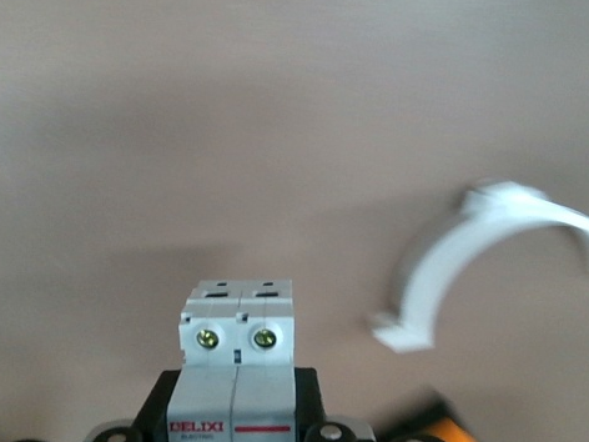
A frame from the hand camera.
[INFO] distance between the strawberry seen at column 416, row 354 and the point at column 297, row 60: can't see any strawberry
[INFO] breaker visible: yes
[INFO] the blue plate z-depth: can't see any blue plate
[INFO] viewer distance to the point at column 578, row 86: 10 inches
